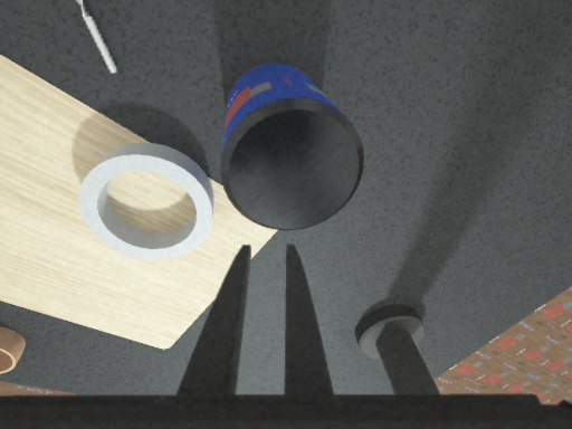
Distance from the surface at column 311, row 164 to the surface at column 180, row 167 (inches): 4.9 inches
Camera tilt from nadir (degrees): 35°
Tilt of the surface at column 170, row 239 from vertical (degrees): 0°
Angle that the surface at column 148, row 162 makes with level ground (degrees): 1°
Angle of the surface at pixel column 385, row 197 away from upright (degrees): 90°
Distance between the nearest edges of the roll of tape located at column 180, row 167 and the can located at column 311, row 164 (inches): 1.5 inches
